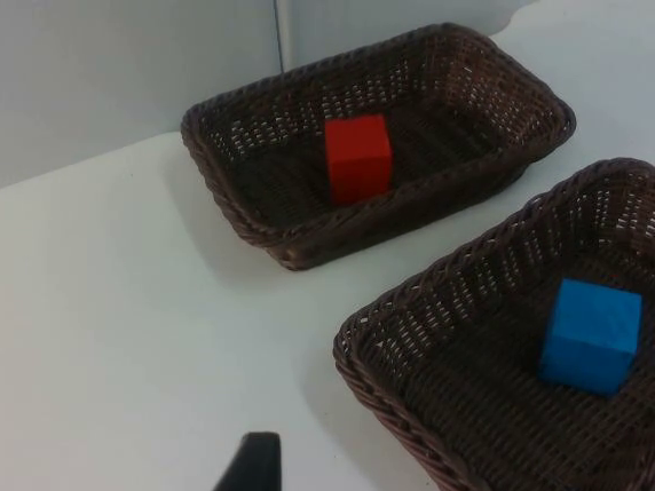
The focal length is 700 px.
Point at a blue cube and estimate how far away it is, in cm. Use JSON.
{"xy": [592, 334], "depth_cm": 44.0}
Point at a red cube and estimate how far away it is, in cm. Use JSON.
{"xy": [357, 156], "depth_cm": 55.8}
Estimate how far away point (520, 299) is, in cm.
52.5
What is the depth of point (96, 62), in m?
0.626
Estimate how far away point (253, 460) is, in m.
0.126
